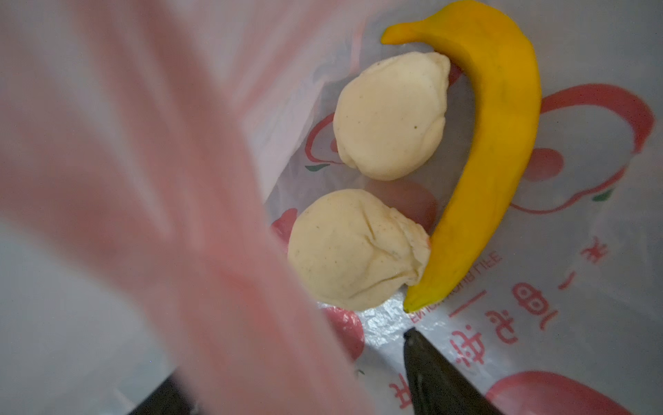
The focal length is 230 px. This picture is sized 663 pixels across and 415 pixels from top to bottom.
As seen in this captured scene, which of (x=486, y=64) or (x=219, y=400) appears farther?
(x=486, y=64)

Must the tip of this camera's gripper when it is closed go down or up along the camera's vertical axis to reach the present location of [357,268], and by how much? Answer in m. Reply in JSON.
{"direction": "up", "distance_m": 0.020}

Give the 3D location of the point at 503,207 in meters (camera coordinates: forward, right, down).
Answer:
(0.133, 0.107, 0.000)

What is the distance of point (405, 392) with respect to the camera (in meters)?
0.148

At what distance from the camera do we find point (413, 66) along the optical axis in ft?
0.421

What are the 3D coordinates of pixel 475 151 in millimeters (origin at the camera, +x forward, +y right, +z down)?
(136, 93, -30)

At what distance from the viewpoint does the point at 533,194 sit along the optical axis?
0.136m

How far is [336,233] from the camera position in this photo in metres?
0.124

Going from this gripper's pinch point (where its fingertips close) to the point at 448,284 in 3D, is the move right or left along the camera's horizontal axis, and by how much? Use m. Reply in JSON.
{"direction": "right", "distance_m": 0.079}

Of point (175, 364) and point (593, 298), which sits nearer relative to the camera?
point (593, 298)

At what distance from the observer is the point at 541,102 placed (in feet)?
0.461

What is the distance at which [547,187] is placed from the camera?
0.134 m

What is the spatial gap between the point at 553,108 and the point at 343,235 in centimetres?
14.5

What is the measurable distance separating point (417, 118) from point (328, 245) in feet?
0.265

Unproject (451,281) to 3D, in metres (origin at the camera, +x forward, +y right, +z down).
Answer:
(0.137, 0.079, 0.041)

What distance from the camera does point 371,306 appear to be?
128 millimetres

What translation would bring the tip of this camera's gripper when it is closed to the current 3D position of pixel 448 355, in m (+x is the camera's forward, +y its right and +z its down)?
(0.048, 0.081, 0.034)

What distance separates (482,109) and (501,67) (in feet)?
0.076

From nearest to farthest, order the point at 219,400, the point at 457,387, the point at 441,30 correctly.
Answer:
the point at 457,387, the point at 219,400, the point at 441,30

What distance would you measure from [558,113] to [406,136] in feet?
0.310

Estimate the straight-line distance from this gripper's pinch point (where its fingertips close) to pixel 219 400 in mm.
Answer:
58

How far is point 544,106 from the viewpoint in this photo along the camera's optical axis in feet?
0.458

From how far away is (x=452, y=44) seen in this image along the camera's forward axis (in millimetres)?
147

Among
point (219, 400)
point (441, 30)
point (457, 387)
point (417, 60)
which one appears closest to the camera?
point (457, 387)

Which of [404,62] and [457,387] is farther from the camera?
[404,62]
